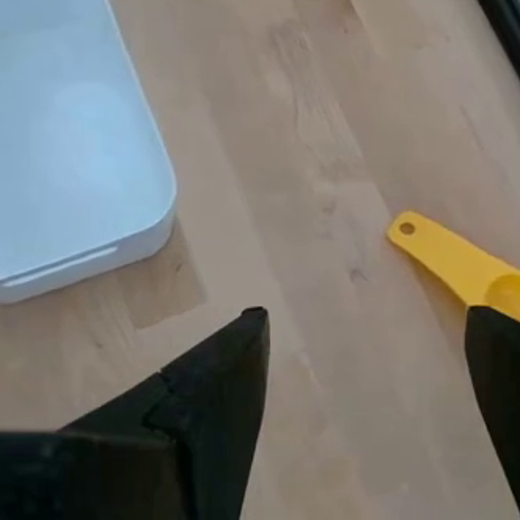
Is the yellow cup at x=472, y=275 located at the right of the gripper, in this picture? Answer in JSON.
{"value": true}
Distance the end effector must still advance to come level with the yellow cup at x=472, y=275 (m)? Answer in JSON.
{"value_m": 0.217}
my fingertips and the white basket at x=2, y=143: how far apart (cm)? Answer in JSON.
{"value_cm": 31.4}
